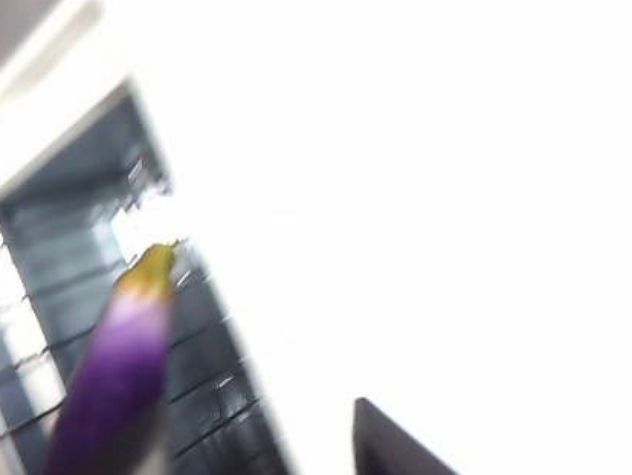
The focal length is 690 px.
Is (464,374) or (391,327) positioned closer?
(391,327)

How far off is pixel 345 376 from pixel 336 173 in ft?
0.23

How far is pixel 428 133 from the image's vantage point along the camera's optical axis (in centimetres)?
28.9

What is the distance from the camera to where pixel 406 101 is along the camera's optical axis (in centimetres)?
28.3

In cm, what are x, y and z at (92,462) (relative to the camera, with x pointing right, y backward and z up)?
(-3.1, -9.3, -3.1)

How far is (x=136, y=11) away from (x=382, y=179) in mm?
111

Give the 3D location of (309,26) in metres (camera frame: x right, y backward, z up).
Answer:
(-0.003, -0.244, 0.074)

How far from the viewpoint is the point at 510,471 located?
27.4 centimetres

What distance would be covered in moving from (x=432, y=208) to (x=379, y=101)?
0.05 meters

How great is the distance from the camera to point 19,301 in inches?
12.24

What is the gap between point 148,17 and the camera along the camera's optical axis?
0.614 ft

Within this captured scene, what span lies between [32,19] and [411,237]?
273 millimetres

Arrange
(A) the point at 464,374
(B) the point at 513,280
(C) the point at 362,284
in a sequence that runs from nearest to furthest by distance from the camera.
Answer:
(C) the point at 362,284 → (A) the point at 464,374 → (B) the point at 513,280

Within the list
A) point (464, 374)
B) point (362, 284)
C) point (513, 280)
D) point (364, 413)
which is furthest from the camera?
point (513, 280)

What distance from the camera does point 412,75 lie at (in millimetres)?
291

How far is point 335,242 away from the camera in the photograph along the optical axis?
230mm

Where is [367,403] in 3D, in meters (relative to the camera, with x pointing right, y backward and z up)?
(0.009, -0.118, -0.029)

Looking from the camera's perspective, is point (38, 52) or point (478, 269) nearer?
point (38, 52)

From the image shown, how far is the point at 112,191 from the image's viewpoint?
366 millimetres

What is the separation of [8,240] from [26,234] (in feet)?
0.07

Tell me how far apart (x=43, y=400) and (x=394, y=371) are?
17.9 cm

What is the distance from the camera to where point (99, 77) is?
0.20 m

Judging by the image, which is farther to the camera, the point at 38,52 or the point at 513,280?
the point at 513,280
